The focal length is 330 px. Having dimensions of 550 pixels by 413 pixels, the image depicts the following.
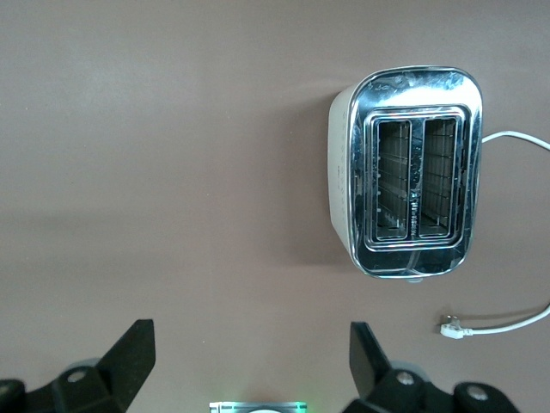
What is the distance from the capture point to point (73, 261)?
1.956 feet

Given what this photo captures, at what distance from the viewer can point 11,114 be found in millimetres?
537

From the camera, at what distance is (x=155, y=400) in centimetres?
66.8

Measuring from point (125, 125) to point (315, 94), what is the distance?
1.037ft

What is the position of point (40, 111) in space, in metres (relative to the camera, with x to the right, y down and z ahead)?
(-0.385, -0.157, 0.537)

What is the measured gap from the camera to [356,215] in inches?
15.71

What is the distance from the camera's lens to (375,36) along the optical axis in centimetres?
51.7

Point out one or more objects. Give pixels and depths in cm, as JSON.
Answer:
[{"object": "brown table", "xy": [172, 172], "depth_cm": 56.2}, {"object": "toaster", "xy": [404, 182], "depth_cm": 39.8}]

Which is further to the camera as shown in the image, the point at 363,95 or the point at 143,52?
the point at 143,52

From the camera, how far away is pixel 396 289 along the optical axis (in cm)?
61.4

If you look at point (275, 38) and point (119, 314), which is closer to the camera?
point (275, 38)

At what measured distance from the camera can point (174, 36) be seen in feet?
1.690

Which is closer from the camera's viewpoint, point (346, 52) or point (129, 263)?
point (346, 52)

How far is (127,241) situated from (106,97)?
0.244 m

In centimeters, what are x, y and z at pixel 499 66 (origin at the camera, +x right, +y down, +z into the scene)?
(35.7, -22.6, 52.8)

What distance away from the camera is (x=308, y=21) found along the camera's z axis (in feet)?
1.678

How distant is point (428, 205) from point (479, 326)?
35.3 centimetres

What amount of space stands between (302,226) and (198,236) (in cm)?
18.4
